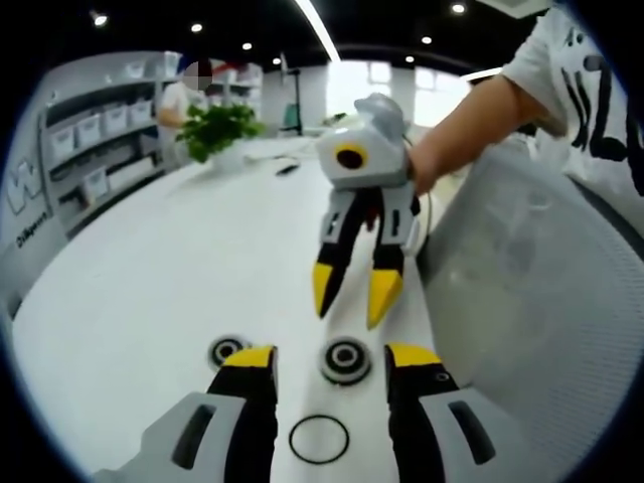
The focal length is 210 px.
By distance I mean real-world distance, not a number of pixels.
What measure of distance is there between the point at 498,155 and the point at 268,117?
4.658 meters

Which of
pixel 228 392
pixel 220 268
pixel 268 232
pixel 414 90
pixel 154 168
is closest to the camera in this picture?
pixel 228 392

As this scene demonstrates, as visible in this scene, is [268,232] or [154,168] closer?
[268,232]

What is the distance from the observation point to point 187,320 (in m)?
0.195

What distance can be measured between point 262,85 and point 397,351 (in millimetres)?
5022

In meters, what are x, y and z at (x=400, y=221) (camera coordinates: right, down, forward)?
(0.061, -0.021, 0.173)

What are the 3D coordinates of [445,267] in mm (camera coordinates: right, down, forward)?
(154, 27, 252)

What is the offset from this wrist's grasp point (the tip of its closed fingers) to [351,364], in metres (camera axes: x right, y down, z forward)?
(0.015, 0.034, 0.033)

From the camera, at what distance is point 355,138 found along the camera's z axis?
0.153 meters

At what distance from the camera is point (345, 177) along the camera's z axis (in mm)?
192

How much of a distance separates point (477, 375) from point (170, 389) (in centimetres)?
28.5

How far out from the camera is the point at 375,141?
15.3 cm

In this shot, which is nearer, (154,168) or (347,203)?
(347,203)

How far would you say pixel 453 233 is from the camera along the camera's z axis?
0.247m

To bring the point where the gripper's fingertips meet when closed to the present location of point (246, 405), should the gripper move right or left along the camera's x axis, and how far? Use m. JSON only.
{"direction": "left", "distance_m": 0.032}

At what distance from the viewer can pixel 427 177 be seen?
0.746 feet

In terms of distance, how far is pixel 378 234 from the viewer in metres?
0.182

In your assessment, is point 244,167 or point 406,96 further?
point 406,96

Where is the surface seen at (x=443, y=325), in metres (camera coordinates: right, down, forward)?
(0.133, 0.091, 0.211)

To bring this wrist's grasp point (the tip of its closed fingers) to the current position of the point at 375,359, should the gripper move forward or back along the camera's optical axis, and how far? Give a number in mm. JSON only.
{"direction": "forward", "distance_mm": 53}

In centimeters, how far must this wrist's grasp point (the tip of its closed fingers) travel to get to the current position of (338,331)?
8.4

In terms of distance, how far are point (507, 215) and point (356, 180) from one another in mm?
169

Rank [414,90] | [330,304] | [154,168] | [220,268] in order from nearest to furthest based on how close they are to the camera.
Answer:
[330,304]
[220,268]
[154,168]
[414,90]

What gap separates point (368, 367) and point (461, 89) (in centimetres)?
570.7

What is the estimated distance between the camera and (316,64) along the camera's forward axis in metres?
3.401

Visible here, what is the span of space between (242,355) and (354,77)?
5061 mm

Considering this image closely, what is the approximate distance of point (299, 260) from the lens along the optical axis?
28.9 centimetres
